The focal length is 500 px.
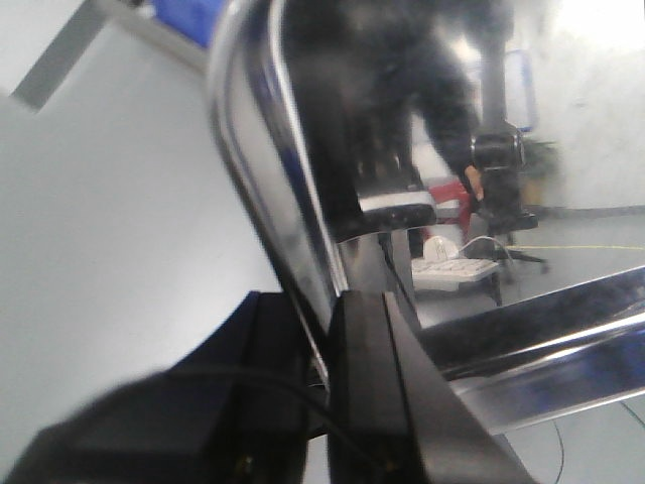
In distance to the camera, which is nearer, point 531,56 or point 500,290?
point 531,56

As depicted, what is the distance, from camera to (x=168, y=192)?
1130mm

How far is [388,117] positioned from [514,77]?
0.137 feet

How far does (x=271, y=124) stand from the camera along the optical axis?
0.478 feet

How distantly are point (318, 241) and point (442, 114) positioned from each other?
0.189ft

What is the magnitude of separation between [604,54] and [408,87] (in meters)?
0.07

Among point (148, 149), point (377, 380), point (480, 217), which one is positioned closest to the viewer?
point (377, 380)

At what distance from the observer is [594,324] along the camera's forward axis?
22.1 cm

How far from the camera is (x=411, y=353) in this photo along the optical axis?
0.09m

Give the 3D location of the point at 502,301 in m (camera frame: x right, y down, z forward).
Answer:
(0.086, 0.037, 0.225)

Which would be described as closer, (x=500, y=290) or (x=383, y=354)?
(x=383, y=354)

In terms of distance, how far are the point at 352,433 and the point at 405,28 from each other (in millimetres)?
114

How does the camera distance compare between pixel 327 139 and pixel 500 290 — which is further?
pixel 500 290

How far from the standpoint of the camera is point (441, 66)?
0.501ft

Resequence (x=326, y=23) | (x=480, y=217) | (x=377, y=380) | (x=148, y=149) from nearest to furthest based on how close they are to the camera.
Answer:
(x=377, y=380) < (x=326, y=23) < (x=480, y=217) < (x=148, y=149)

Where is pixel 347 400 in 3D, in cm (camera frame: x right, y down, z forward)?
(0.6, 2.8, 7.6)

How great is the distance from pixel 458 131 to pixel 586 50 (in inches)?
1.80

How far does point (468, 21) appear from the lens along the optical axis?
5.73 inches

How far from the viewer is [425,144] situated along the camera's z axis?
0.541ft

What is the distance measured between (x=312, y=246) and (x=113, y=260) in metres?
1.06

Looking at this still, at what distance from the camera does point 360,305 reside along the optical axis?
0.11 m

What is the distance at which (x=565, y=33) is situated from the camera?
0.504 feet

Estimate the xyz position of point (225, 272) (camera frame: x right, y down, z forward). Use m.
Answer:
(-0.204, 0.126, 1.188)
